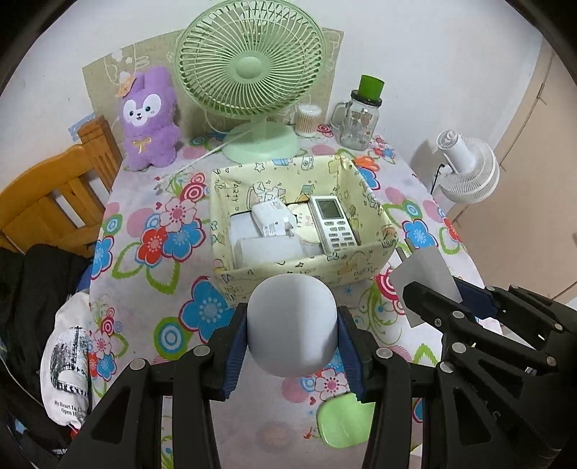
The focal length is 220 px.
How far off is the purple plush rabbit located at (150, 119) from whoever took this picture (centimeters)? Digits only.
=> 30.9
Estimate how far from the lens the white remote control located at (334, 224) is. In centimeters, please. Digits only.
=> 30.4
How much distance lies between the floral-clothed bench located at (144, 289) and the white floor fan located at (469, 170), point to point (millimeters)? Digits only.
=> 959
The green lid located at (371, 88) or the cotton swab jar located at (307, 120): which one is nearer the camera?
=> green lid
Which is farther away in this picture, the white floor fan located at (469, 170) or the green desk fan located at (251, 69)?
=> white floor fan
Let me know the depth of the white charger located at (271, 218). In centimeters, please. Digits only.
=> 28.7
